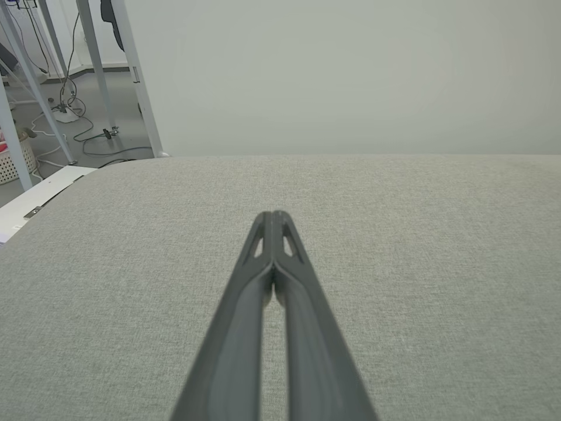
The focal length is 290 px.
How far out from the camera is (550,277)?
260 millimetres

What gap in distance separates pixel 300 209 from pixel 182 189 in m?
0.165

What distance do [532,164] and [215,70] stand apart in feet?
1.966

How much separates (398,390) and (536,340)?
117 millimetres

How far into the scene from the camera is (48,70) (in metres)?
2.140

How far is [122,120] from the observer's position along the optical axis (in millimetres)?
1655

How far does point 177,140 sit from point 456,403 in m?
0.723

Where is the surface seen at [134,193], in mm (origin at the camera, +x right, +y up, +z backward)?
(-202, 23, -381)

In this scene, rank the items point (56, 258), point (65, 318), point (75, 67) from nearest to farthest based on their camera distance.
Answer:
point (65, 318) → point (56, 258) → point (75, 67)

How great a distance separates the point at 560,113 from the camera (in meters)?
0.618

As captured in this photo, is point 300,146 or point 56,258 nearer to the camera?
point 56,258

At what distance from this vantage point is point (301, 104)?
64.0 cm

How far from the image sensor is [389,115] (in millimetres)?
642

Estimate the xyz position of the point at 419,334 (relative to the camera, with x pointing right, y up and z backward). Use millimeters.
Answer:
(105, -93, -223)

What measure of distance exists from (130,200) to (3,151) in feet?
4.002

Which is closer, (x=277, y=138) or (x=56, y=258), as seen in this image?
(x=56, y=258)

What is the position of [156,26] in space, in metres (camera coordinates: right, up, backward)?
(-0.255, 0.383, -0.555)

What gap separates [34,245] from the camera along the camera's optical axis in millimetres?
310

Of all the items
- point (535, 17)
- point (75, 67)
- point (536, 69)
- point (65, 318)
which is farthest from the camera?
point (75, 67)

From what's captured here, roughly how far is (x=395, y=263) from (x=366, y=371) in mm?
104

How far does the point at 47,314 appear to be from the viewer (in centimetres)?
23.6

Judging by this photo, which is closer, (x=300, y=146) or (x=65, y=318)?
(x=65, y=318)

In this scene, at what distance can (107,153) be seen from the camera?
4.331ft
